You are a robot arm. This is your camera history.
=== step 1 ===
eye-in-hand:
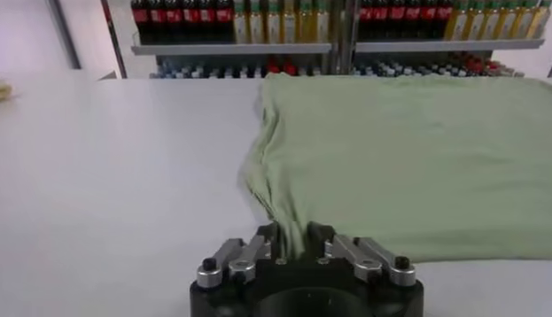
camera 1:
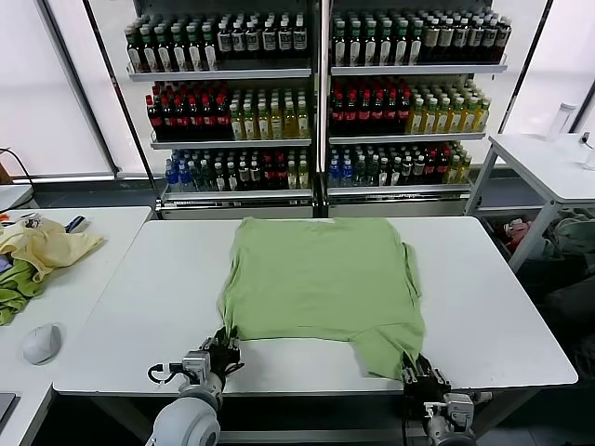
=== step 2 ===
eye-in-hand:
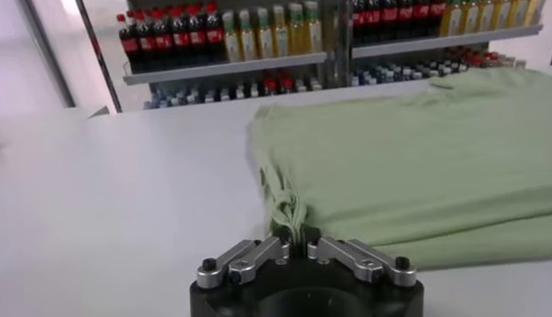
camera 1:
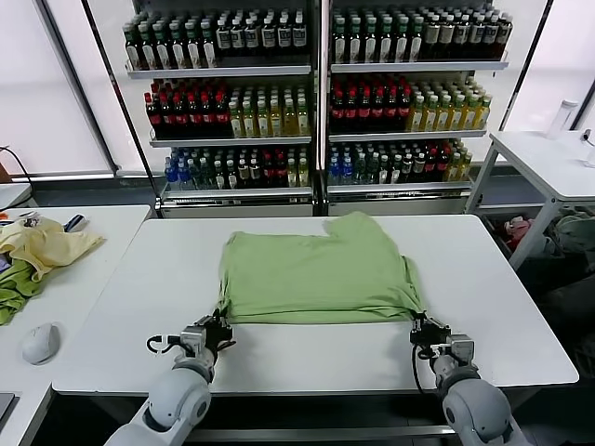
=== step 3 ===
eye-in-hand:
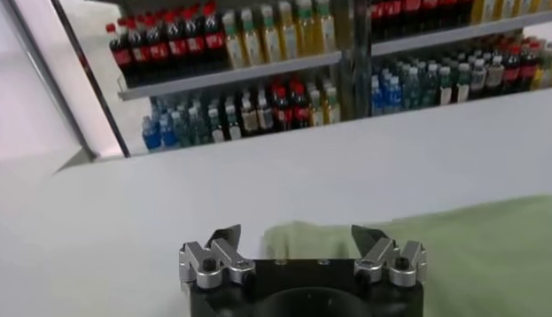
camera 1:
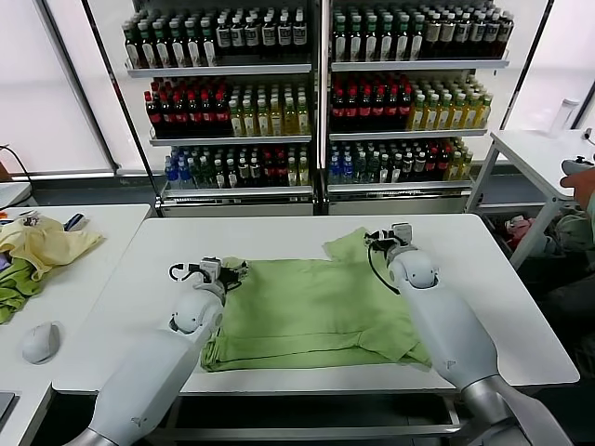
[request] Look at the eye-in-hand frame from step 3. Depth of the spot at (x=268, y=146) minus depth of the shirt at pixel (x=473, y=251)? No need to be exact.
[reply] 19 cm
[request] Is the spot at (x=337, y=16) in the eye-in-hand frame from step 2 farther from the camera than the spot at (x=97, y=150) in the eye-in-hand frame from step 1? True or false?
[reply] True
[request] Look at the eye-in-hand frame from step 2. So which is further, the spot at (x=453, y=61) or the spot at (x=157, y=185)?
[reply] The spot at (x=453, y=61)
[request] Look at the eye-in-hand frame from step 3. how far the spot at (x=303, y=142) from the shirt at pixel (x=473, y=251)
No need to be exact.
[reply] 23 cm
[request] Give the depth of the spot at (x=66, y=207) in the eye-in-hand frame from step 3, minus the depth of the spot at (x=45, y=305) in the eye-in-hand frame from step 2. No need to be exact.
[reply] 15 cm
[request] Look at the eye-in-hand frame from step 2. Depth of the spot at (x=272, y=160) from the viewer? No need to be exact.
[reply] 33 cm
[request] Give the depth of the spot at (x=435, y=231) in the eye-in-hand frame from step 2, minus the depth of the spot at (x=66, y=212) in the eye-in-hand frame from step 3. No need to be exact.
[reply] -9 cm
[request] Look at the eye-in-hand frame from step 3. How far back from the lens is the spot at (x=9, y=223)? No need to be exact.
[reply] 33 cm
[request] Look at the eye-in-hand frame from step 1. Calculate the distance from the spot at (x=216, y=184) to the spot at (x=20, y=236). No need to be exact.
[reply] 15 cm
